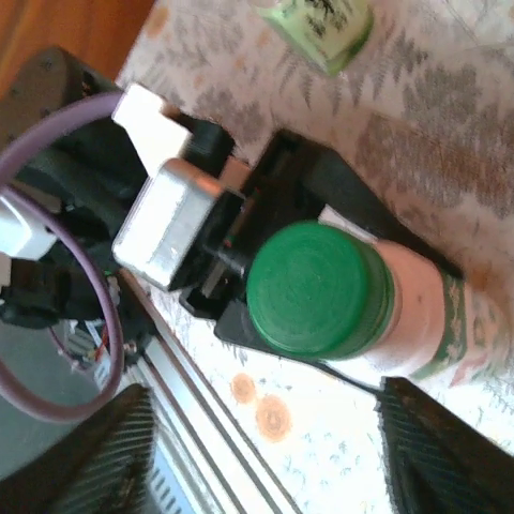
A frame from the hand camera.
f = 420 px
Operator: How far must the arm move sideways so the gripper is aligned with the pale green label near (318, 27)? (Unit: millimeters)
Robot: 40 millimetres to the right
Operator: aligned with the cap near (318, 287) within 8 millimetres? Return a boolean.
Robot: false
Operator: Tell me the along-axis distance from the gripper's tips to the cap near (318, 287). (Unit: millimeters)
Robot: 26 millimetres
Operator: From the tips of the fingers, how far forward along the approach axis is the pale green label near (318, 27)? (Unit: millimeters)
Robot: 266 millimetres
